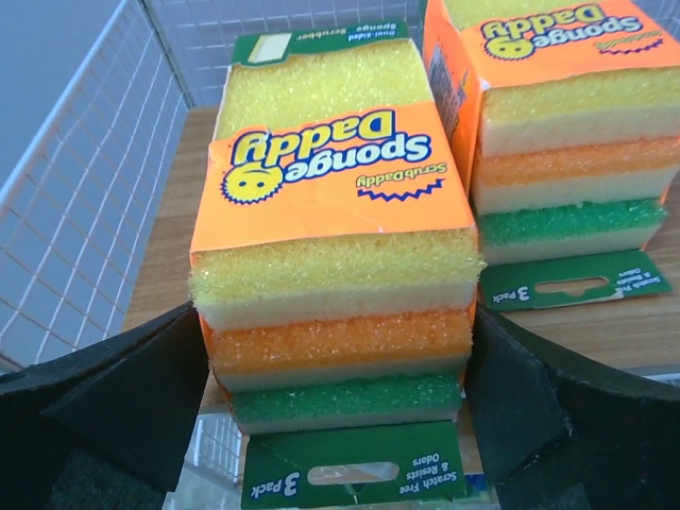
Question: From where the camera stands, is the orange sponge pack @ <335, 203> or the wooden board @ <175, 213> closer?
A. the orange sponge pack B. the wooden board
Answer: A

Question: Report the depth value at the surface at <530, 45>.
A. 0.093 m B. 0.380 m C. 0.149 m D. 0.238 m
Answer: C

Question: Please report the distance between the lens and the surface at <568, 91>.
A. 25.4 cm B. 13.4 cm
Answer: B

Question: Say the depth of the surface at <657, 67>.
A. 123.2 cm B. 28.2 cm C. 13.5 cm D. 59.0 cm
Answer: C

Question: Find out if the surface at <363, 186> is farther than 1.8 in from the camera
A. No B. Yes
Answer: B

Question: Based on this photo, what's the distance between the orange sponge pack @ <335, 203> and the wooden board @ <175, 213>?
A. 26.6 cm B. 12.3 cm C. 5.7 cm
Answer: B

